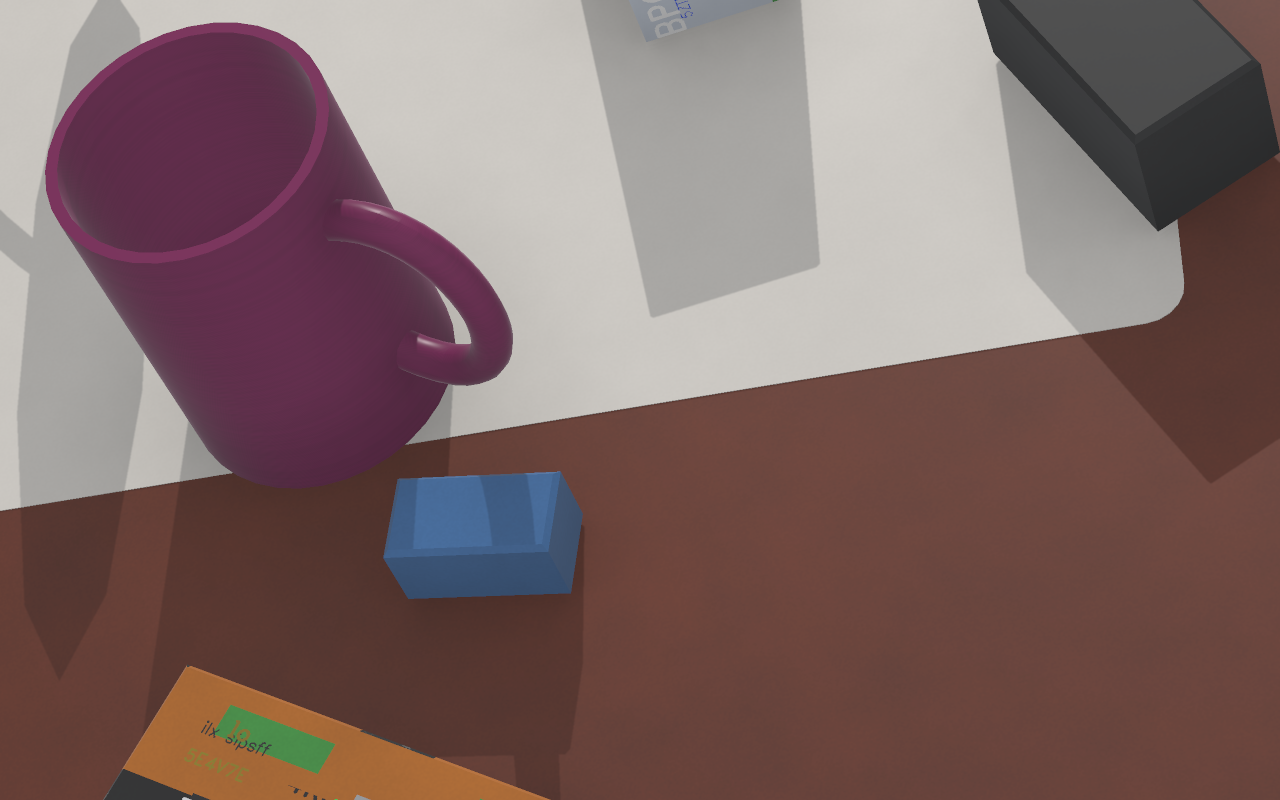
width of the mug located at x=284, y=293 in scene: 2.7 in
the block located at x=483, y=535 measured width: 1.1 in
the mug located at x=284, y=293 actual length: 4.6 in
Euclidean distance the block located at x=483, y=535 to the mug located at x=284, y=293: 2.9 in
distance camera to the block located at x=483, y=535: 35.2 in
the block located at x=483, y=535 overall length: 1.8 in
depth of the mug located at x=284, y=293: 34.8 in
